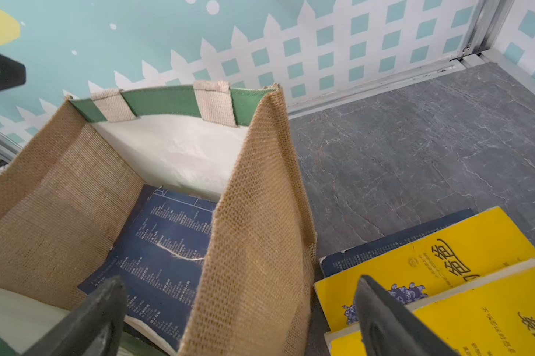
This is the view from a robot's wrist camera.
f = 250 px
In the left-right direction, the yellow book at (483, 244) is displaced from the claw by two hundred thirty-nine millimetres to the right.
The separation between the fingertips and the canvas bag at (29, 238) measures two hundred forty-three millimetres.
Measured along the approach axis, the fingertips are short of the yellow book at (483, 244) by one hundred twenty-one millimetres.
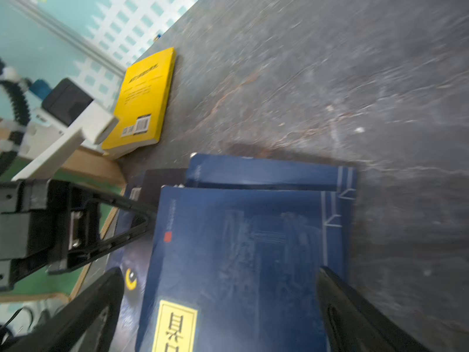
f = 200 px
In the left-right direction, the yellow book is displaced from the claw by one hundred sixty millimetres to the left.
Measured along the approach axis, the fingertips are short of the yellow book by three hundred twenty-eight millimetres.
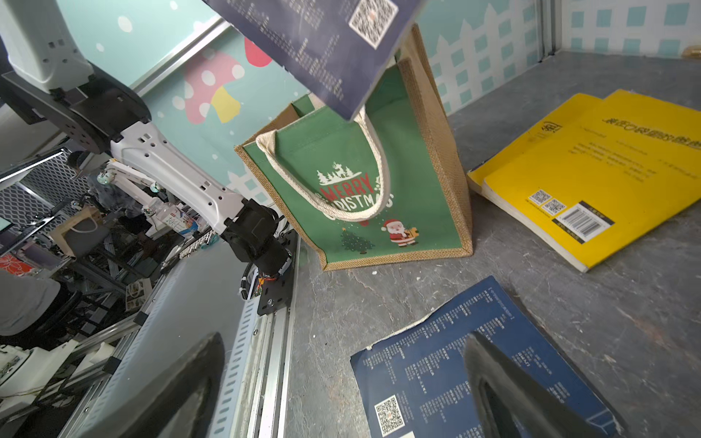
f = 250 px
In the left-right direction, the top yellow book at (607, 178) is displaced from the claw by two hundred ninety millimetres to the right.
Measured along the approach axis, the fingertips are short of the navy book at (410, 371) by ninety-seven millimetres.
